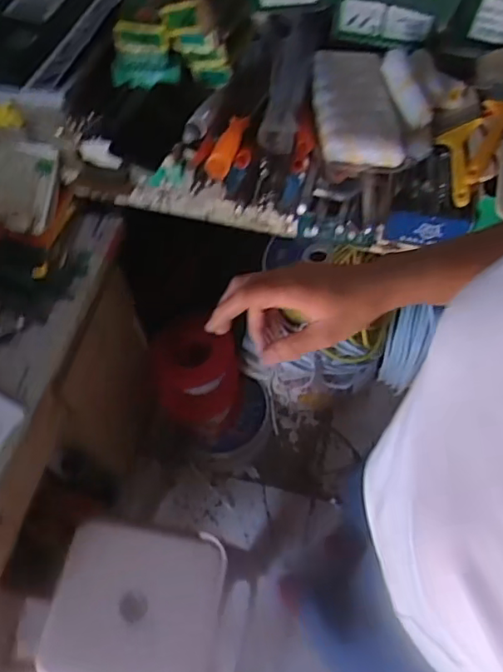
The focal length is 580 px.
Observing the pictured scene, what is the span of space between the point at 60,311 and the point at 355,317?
624mm

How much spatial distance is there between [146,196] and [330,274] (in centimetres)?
56.2

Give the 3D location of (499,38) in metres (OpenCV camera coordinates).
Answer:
(0.349, -0.418, 0.852)

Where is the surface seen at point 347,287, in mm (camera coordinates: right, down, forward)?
(77, -38, 467)

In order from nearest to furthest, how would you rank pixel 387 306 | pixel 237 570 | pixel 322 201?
pixel 387 306 < pixel 322 201 < pixel 237 570

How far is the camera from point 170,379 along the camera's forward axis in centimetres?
127.3

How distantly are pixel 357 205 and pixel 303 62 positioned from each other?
244 millimetres

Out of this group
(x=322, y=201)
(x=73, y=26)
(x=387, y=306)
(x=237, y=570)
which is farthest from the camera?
(x=237, y=570)

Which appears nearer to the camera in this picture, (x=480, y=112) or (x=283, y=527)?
(x=480, y=112)

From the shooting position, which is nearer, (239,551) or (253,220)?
(253,220)

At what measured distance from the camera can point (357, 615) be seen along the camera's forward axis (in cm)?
133.6

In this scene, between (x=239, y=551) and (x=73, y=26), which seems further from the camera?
(x=239, y=551)

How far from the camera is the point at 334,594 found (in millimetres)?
1356

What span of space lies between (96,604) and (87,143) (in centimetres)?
73.2

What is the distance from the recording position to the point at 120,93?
3.111 ft

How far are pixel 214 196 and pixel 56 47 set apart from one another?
1.057 feet

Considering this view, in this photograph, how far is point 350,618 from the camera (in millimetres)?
1336

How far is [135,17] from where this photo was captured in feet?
2.848

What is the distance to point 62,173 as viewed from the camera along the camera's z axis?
3.067ft

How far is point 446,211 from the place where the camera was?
786 millimetres

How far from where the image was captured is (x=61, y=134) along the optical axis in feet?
3.062

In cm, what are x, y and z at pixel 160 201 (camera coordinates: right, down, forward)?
(-14.9, -22.0, 96.4)

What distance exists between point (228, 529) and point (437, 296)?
1084 mm
